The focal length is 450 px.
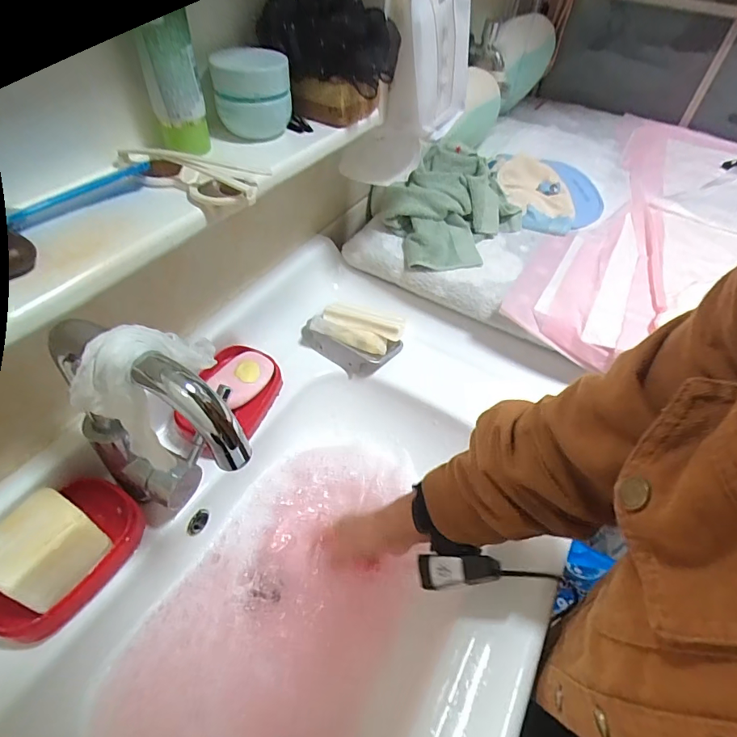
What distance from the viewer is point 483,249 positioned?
65.0 centimetres

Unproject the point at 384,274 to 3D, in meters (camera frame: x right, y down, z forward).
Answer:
(0.023, -0.136, 0.651)

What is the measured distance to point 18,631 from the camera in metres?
0.347

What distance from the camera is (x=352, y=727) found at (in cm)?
40.9

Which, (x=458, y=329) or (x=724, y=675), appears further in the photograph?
(x=458, y=329)

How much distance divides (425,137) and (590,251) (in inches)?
12.59

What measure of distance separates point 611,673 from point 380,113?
48.9 cm

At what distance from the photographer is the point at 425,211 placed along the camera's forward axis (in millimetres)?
643

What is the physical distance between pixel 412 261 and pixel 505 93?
46.4 cm

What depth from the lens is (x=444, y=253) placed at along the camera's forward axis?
631mm

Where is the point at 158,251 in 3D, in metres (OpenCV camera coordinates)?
(-0.144, -0.080, 0.309)

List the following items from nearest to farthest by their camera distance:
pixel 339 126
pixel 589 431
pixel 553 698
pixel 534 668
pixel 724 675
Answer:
pixel 724 675, pixel 589 431, pixel 553 698, pixel 534 668, pixel 339 126

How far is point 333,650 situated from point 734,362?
0.440 m

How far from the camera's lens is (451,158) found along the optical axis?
0.654m

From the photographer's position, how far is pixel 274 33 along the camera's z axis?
38.3cm

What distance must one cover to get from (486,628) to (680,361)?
299 millimetres

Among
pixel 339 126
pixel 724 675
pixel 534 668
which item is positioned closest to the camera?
pixel 724 675

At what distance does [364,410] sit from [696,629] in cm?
46.3

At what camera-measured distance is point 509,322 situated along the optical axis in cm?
57.8

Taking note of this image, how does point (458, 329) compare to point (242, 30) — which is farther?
point (458, 329)

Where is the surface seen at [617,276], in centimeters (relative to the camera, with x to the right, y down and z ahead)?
(34.7, -12.8, 62.7)

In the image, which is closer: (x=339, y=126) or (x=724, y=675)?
(x=724, y=675)

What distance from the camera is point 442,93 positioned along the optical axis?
1.637 ft
